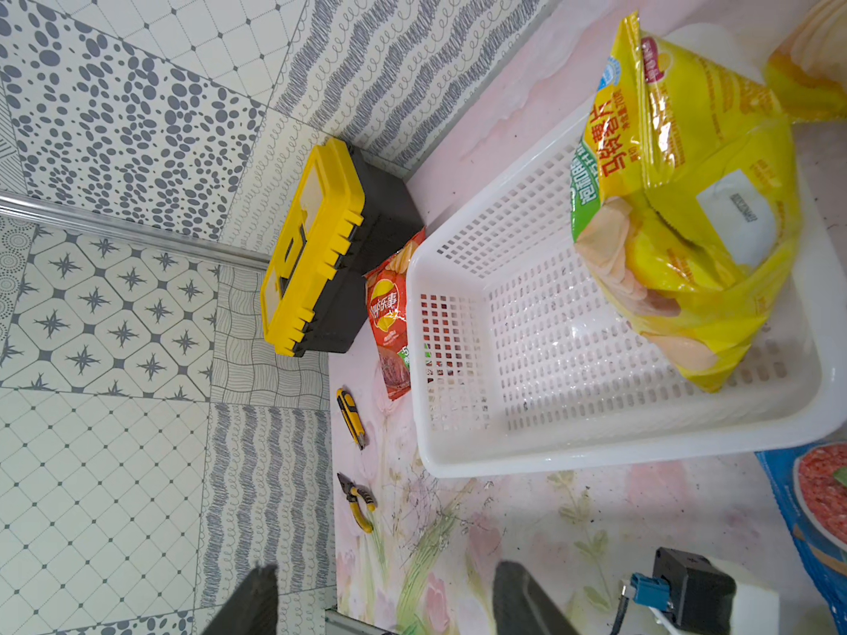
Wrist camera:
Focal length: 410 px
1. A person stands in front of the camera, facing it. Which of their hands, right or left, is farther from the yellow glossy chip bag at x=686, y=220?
Right.
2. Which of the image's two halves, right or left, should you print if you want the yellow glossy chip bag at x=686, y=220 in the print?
Right.
